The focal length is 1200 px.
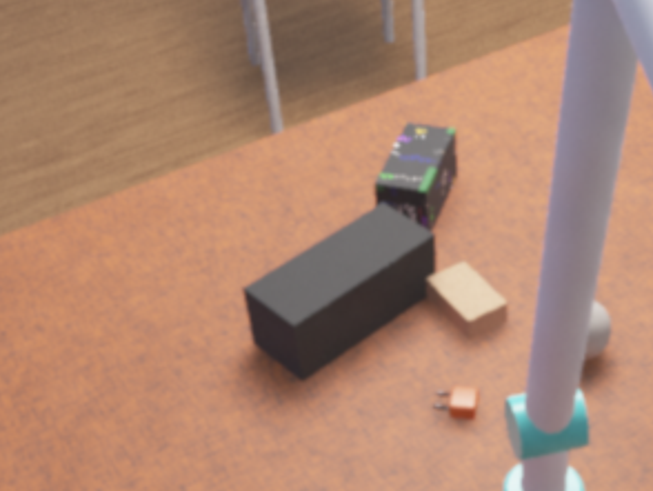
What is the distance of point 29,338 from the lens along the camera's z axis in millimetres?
1385

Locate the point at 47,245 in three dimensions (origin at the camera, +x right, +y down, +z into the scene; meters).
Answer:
(-0.343, 0.001, 1.515)

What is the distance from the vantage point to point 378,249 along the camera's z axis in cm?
131.7

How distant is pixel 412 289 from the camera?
1.347 meters

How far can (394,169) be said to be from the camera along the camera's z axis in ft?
4.731

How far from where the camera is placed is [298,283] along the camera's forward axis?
4.221ft

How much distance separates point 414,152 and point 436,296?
0.208m

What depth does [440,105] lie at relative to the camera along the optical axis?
167.6 cm

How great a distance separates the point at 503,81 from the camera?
1.709 meters

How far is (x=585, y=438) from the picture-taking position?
1.025 metres

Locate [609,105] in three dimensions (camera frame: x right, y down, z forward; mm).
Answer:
(172, -85, 728)

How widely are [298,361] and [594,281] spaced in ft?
1.541
